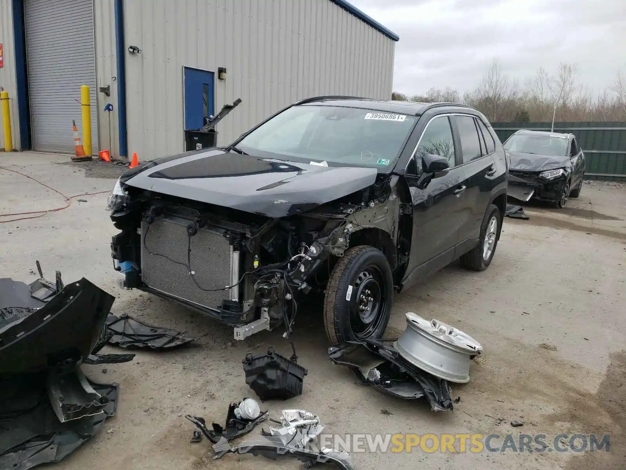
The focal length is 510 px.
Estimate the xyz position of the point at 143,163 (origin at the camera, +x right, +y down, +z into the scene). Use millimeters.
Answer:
(-1348, -567, 4020)

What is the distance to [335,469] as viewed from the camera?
8.68 ft

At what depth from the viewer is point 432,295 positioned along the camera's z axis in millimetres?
5426

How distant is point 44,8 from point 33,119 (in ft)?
9.46

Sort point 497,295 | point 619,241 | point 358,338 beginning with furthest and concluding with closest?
1. point 619,241
2. point 497,295
3. point 358,338

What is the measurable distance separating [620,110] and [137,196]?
37.6 metres

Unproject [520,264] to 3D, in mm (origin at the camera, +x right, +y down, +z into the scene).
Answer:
(2835, 403, 6895)

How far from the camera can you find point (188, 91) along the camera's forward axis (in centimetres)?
1234

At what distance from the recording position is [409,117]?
462 cm

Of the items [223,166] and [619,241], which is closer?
[223,166]

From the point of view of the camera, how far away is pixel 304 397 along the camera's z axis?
3.28 meters

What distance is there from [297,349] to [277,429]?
3.90 ft

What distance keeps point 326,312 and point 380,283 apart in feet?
1.98

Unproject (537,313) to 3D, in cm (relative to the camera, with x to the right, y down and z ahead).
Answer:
(227, 79, 511)

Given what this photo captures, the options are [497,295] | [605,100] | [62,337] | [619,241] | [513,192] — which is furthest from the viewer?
[605,100]

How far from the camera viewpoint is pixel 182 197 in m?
3.49

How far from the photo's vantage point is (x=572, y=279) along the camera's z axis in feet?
20.7

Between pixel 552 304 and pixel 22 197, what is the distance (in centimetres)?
755

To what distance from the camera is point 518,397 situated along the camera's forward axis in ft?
11.5

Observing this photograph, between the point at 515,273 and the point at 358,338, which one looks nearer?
the point at 358,338

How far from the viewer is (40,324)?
2465 mm

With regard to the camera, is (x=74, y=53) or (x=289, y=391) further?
(x=74, y=53)

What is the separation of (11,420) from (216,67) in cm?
1165
